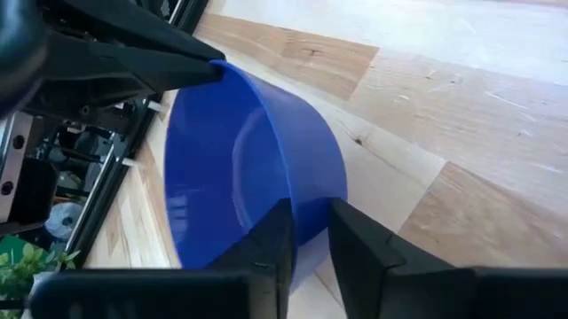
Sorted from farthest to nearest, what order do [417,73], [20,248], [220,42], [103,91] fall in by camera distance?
[20,248], [220,42], [417,73], [103,91]

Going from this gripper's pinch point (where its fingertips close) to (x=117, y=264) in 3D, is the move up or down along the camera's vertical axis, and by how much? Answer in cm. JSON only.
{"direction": "down", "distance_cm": 13.0}

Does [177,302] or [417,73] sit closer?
[177,302]

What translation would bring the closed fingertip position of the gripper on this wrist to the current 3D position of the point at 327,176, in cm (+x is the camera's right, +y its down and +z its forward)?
(0.6, -1.4, 0.1)

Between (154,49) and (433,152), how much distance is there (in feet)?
0.470

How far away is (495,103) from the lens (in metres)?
0.127

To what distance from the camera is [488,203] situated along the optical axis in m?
0.118

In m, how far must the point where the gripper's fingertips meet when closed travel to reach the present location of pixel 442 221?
0.063

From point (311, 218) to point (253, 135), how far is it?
8.5 centimetres

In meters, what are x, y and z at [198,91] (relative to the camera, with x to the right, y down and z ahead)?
(-0.049, -0.039, 0.159)

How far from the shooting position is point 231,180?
7.20 inches

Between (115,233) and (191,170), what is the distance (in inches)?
14.84

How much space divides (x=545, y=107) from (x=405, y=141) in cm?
5.7

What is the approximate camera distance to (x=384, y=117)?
16.6 cm

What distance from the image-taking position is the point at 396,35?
177mm

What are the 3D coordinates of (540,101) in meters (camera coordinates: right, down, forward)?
(0.103, -0.025, 0.115)

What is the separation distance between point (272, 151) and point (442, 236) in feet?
0.306

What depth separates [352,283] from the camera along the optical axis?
0.079 meters

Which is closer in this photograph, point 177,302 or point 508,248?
point 177,302

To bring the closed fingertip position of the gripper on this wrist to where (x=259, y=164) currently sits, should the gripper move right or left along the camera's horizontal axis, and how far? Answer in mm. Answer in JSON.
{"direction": "left", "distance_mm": 26}

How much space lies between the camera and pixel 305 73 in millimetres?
229

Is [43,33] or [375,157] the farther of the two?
[375,157]

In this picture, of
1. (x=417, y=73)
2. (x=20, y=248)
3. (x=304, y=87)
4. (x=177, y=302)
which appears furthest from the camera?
(x=20, y=248)

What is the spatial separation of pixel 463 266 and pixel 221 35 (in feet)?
1.229

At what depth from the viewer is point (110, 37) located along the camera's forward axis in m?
0.134

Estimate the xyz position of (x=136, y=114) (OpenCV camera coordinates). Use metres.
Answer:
(-0.250, -0.080, 0.476)

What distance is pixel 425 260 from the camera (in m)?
0.061
